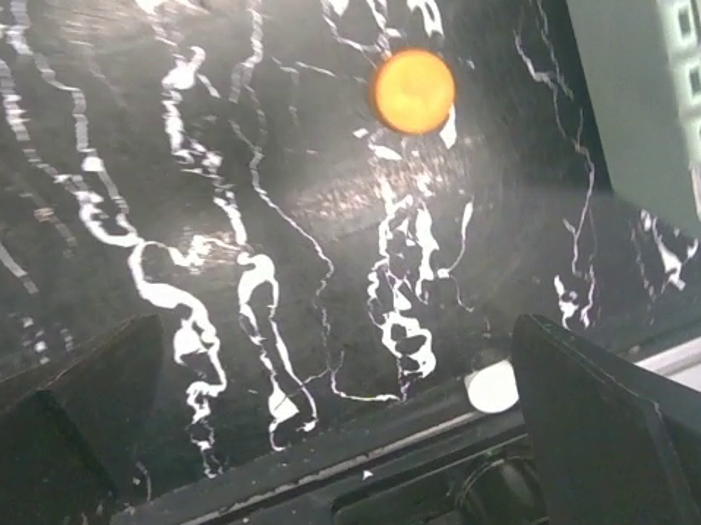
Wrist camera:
Depth estimate for the loose orange bottle cap, please.
Answer:
It's 29.5 cm away.
If I wanted my jaws lined up with the loose orange bottle cap, how far would I slide sideways?
Answer:
It comes to 3.5 cm right.
